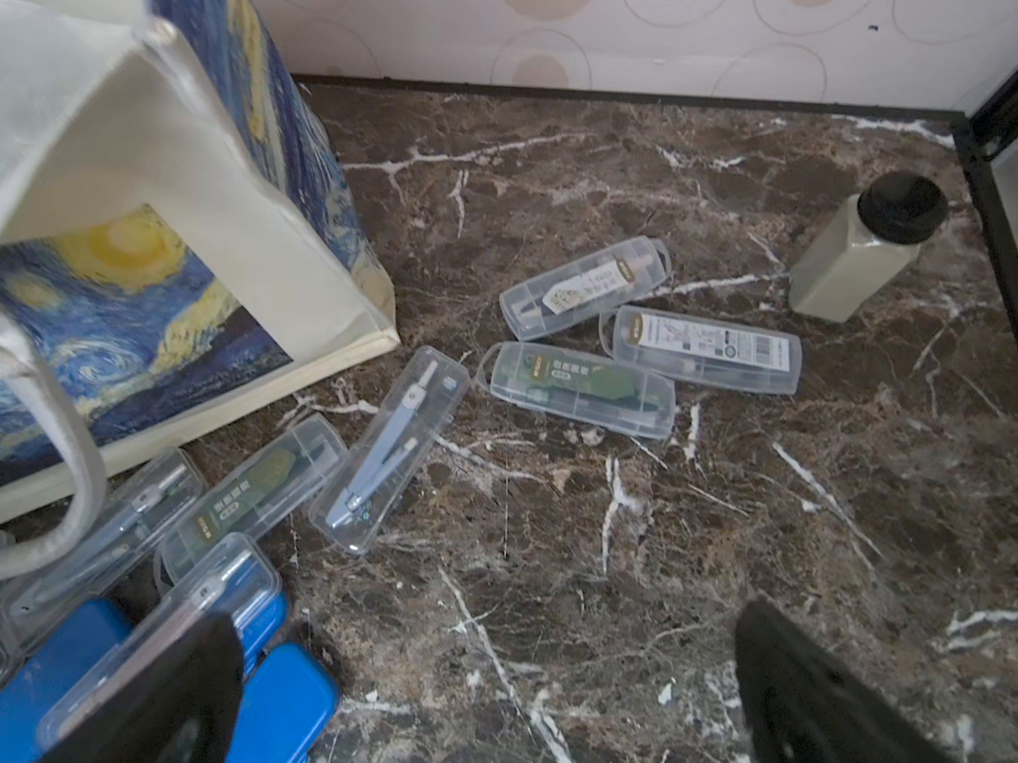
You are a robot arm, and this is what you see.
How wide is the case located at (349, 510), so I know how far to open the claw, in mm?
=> 44 mm.
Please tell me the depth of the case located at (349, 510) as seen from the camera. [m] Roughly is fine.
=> 0.33 m.
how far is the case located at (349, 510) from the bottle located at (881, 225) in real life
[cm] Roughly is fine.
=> 36 cm.
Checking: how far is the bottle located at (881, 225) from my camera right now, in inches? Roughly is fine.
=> 12 in.
